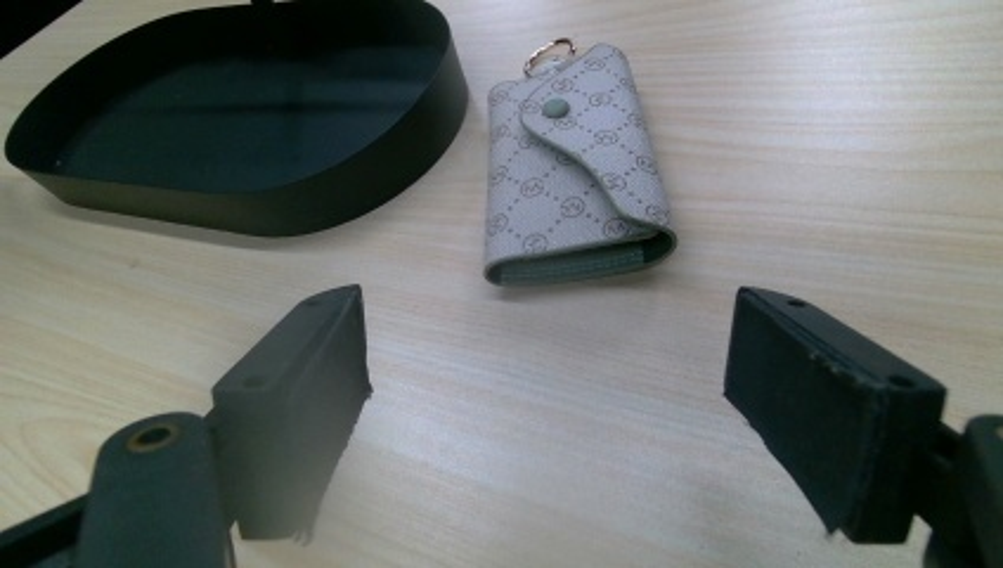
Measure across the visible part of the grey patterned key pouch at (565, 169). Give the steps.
True size ≈ 5.9 cm
Opposite edges: (490, 186), (652, 150)
Size in pixels = sqrt((652 - 490)^2 + (186 - 150)^2) = 166 px
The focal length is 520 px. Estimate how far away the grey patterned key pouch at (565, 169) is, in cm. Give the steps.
Depth = focal length * true size / size in pixels = 520 * 5.9 / 166 = 18.5 cm
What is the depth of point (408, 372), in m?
0.178
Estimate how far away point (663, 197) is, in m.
0.170
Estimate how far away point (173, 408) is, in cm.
19.3
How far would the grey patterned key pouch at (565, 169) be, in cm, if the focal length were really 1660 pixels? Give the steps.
Depth = focal length * true size / size in pixels = 1660 * 5.9 / 166 = 59.0 cm
